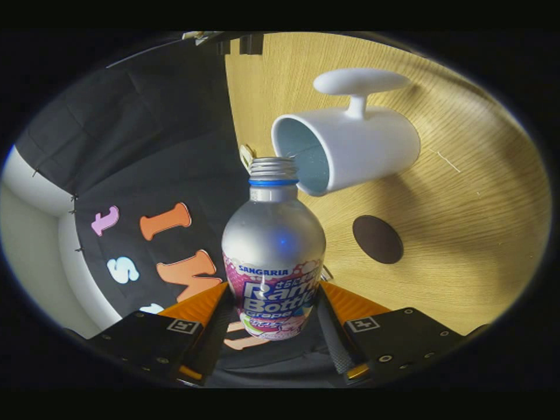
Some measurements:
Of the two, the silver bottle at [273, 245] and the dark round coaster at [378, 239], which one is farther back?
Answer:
The dark round coaster.
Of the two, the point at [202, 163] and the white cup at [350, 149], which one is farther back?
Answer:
The point at [202, 163].
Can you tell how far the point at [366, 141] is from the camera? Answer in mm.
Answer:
Approximately 87 mm.
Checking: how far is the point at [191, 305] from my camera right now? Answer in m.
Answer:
Approximately 0.090 m.
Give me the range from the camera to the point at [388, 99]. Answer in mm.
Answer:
Approximately 100 mm.
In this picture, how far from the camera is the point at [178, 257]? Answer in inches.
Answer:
Approximately 23.7 in.
